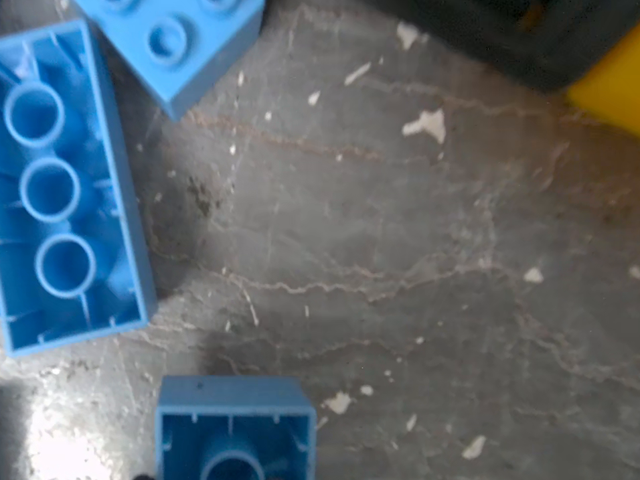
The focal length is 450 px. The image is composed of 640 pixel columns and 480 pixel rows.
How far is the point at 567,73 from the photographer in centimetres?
10.0

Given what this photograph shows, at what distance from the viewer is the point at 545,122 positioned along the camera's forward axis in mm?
136

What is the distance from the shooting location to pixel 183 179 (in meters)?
0.115

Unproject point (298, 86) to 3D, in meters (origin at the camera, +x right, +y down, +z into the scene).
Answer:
(-0.007, -0.038, 0.122)

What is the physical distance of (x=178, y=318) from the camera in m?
0.115

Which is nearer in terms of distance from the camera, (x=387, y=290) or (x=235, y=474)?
(x=235, y=474)

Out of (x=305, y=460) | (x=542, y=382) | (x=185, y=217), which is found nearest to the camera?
(x=305, y=460)

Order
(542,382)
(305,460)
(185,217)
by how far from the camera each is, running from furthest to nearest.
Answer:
1. (542,382)
2. (185,217)
3. (305,460)

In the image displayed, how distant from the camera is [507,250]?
134 mm

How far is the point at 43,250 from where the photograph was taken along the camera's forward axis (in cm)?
8.7

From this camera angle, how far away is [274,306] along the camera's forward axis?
121 millimetres

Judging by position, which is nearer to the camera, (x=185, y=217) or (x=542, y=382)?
(x=185, y=217)

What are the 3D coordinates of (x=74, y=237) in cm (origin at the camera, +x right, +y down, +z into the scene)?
(-5.4, -0.1, 8.9)

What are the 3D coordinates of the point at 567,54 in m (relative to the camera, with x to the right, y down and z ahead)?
(0.044, -0.032, 0.098)

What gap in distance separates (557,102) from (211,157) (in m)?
0.092

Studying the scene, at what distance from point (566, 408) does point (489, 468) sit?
0.025 metres

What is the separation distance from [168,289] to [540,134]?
0.106m

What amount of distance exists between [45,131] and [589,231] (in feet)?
0.466

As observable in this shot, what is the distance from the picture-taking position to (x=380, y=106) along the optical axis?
12.7 cm

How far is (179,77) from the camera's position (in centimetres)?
9.6

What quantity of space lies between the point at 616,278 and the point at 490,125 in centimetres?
5.0

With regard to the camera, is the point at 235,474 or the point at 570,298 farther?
the point at 570,298
